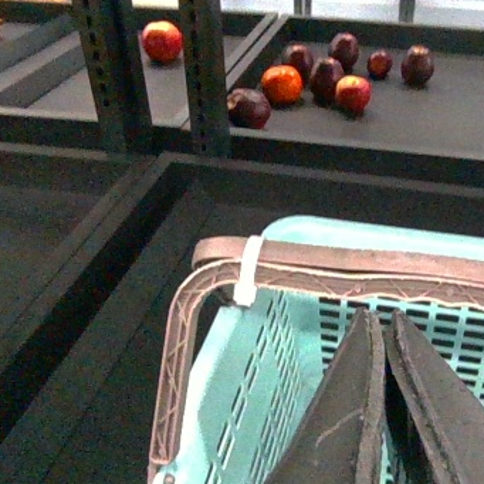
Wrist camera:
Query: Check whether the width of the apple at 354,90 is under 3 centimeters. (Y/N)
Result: N
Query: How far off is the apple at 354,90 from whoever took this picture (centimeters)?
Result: 116.2 centimeters
